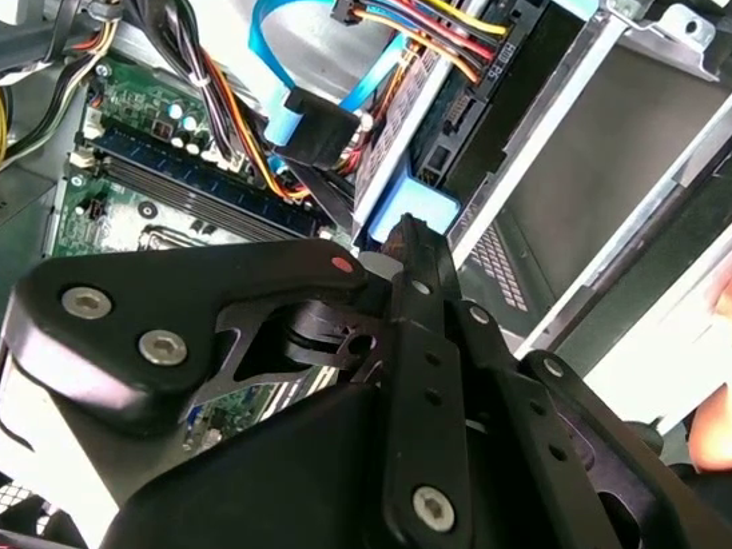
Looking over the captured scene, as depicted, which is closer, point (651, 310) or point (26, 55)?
point (651, 310)

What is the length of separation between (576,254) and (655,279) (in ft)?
0.191

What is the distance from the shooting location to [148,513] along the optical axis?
5.6 centimetres

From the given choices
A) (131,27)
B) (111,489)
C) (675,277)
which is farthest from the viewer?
(131,27)

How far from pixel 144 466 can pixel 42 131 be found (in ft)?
1.005

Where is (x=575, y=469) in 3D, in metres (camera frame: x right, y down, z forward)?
(0.033, 0.030, 0.081)

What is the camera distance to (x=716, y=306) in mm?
384

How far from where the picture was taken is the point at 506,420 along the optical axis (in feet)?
0.292

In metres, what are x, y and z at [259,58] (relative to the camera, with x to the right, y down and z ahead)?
(-0.024, -0.050, 0.123)

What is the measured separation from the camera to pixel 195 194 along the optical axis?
12.34 inches

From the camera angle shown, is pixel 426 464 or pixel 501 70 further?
pixel 501 70

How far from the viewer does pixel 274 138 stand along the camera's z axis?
0.360ft

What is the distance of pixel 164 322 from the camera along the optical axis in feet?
0.248

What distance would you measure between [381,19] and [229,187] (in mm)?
179

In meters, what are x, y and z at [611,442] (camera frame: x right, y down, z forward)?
(0.049, 0.033, 0.102)

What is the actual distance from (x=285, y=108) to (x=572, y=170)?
0.202 metres

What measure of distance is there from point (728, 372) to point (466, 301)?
390 mm

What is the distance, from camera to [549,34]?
0.521 feet

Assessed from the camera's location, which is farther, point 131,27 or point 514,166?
point 131,27

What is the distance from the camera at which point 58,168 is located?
338mm

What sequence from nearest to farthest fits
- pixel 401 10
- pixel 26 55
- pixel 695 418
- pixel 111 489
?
pixel 111 489 → pixel 401 10 → pixel 26 55 → pixel 695 418

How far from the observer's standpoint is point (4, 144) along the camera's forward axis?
299 mm
